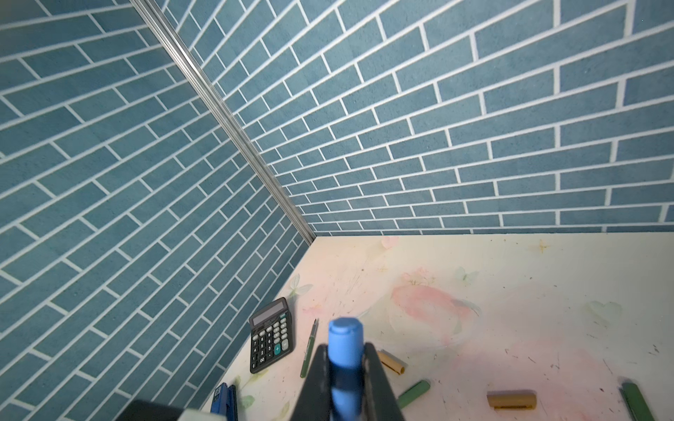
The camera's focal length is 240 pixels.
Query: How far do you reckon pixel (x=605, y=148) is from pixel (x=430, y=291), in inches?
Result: 14.0 in.
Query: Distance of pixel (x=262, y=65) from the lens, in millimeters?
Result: 540 mm.
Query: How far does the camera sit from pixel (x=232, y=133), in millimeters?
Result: 707 mm.
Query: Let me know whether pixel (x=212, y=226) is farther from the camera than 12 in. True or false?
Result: True.
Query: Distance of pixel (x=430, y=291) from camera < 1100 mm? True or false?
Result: True.
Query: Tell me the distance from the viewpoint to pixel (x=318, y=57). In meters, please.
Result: 0.468 m.
